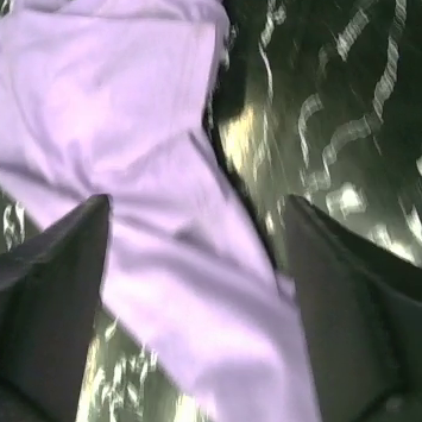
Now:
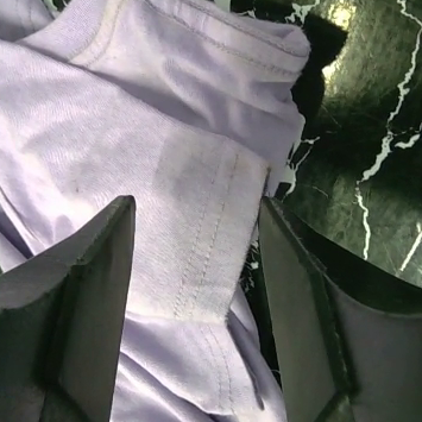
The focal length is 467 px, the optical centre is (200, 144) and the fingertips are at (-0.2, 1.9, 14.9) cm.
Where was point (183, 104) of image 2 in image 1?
[166, 12]
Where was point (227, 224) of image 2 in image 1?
[197, 66]
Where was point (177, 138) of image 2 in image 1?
[166, 28]
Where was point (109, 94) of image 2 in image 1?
[121, 22]
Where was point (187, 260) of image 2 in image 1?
[176, 86]
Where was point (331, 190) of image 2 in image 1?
[247, 57]
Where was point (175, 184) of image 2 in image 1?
[166, 51]
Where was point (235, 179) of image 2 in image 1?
[201, 38]
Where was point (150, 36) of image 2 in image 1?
out of view
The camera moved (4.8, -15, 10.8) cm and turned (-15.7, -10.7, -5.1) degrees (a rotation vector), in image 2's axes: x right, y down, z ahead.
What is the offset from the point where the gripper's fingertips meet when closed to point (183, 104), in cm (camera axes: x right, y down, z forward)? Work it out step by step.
In image 1: (166, 12)
Lens distortion: small
Without the rotation = (166, 12) rotated by (15.7, 10.7, 5.1) degrees = (275, -142)
Shift in y = -142 - 104 = -246 px
Pixels from centre = -142 - 144 = -286 px
Depth = (focal length * move down - pixels from centre * move ahead) / shift = (467 * (-15) - (-286) * 10.8) / (-246) = (-7005 - (-3088.8)) / (-246) = -3916.2 / (-246) = 15.9 cm
Right of the camera = (x - centre x) * depth / focal length = (183 - 200) * 15.9 / 467 = -0.6 cm
Down from the camera = (y - centre y) * depth / focal length = (104 - 144) * 15.9 / 467 = -1.4 cm
From the fingertips = (right, down, depth) - fingertips = (-0.6, -1.4, 15.9) - (-0.2, 1.9, 14.9) = (-0.4, -3.3, 1.0) cm
Between the fingers? no
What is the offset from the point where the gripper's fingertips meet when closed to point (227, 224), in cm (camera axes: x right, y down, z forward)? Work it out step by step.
In image 1: (197, 66)
Lens distortion: small
Without the rotation = (197, 66) rotated by (15.7, 10.7, 5.1) degrees = (303, -75)
Shift in y = -75 - 224 = -299 px
Pixels from centre = -75 - 144 = -219 px
Depth = (focal length * move down - pixels from centre * move ahead) / shift = (467 * (-15) - (-219) * 10.8) / (-299) = (-7005 - (-2365.2)) / (-299) = -4639.8 / (-299) = 15.5 cm
Right of the camera = (x - centre x) * depth / focal length = (227 - 200) * 15.5 / 467 = 0.9 cm
Down from the camera = (y - centre y) * depth / focal length = (224 - 144) * 15.5 / 467 = 2.7 cm
From the fingertips = (right, down, depth) - fingertips = (0.9, 2.7, 15.5) - (-0.2, 1.9, 14.9) = (1.1, 0.8, 0.6) cm
Between the fingers? yes
